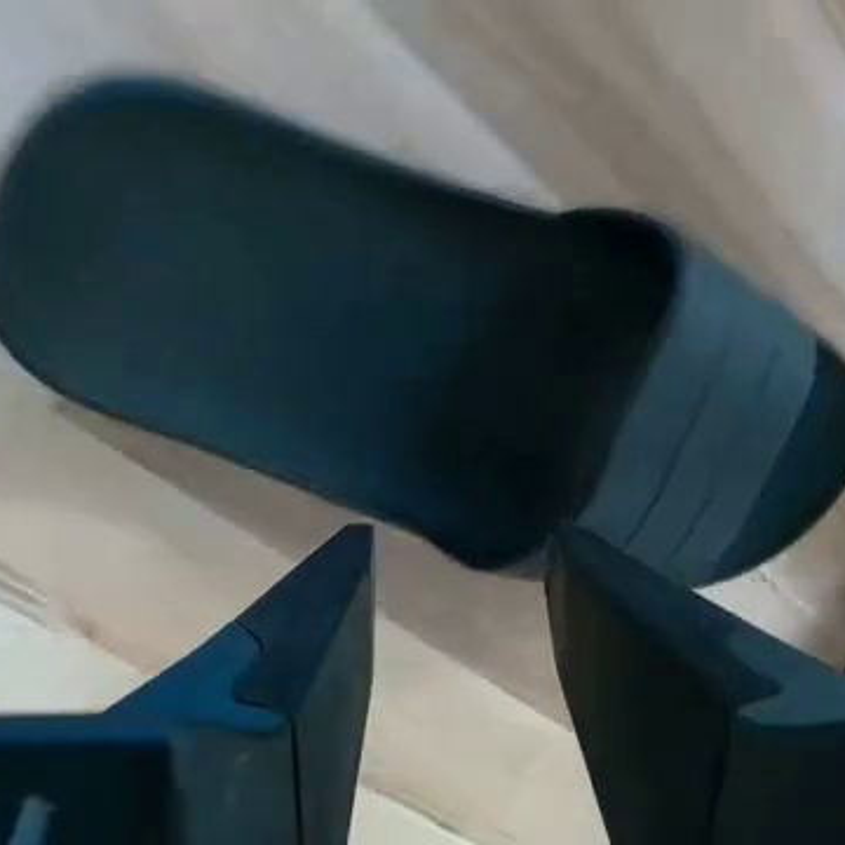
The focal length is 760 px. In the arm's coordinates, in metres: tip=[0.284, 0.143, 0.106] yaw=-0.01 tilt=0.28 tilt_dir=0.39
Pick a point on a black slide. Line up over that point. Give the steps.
Black slide: pixel (496, 367)
Where the gripper would land: (340, 397)
Error right in the image ≈ 0.043 m
Error up in the image ≈ 0.007 m
Image right, in the arm's axes = (cos(yaw), sin(yaw)) = (cos(-0.01), sin(-0.01)) = (1.000, -0.010)
Image up, in the arm's axes = (-sin(yaw), cos(yaw)) = (0.010, 1.000)
Move = error right * image right + error up * image up = 0.043 * (1.000, -0.010) + 0.007 * (0.010, 1.000) = (0.043, 0.007) m
New position = tip + move = (0.284, 0.143) + (0.043, 0.007) = (0.327, 0.150) m
Length of the move = sqrt(0.043^2 + 0.007^2) = 0.044 m
Lined up before the move (within 0.02 m)? 0.044 >= 0.02, so no
